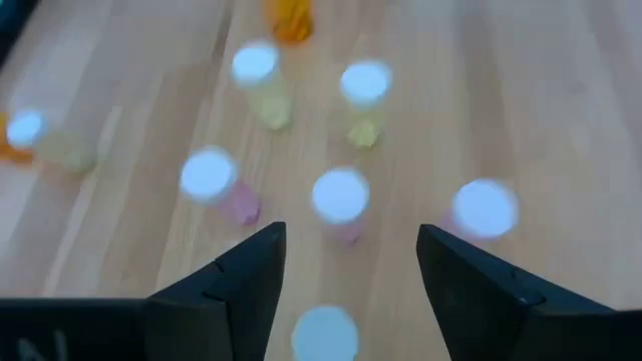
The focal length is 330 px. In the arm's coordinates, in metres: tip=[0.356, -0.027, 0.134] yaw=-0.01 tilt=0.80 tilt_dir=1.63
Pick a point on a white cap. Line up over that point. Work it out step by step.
White cap: pixel (342, 189)
Going straight down, the gripper lands at: (352, 284)
Offset right in the picture ~ -0.003 m
Offset up in the picture ~ 0.036 m
Picture right, in the arm's axes = (cos(yaw), sin(yaw)) = (cos(-0.01), sin(-0.01)) = (1.000, -0.010)
Picture up, in the arm's axes = (-sin(yaw), cos(yaw)) = (0.010, 1.000)
Move = offset right * picture right + offset up * picture up = -0.003 * (1.000, -0.010) + 0.036 * (0.010, 1.000) = (-0.003, 0.036) m
Goal = tip + move = (0.356, -0.027) + (-0.003, 0.036) = (0.353, 0.009) m
Distance to move = sqrt((-0.003)**2 + 0.036**2) = 0.036 m
Lined up to begin with (within 0.02 m)? 0.036 >= 0.02, so no
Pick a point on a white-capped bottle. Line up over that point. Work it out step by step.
White-capped bottle: pixel (56, 145)
Going straight down, the gripper lands at: (352, 284)
Offset right in the picture ~ -0.234 m
Offset up in the picture ~ 0.111 m
Picture right, in the arm's axes = (cos(yaw), sin(yaw)) = (cos(-0.01), sin(-0.01)) = (1.000, -0.010)
Picture up, in the arm's axes = (-sin(yaw), cos(yaw)) = (0.010, 1.000)
Move = offset right * picture right + offset up * picture up = -0.234 * (1.000, -0.010) + 0.111 * (0.010, 1.000) = (-0.233, 0.113) m
Goal = tip + move = (0.356, -0.027) + (-0.233, 0.113) = (0.123, 0.086) m
Distance to move = sqrt((-0.233)**2 + 0.113**2) = 0.259 m
Lined up to begin with (within 0.02 m)? 0.259 >= 0.02, so no
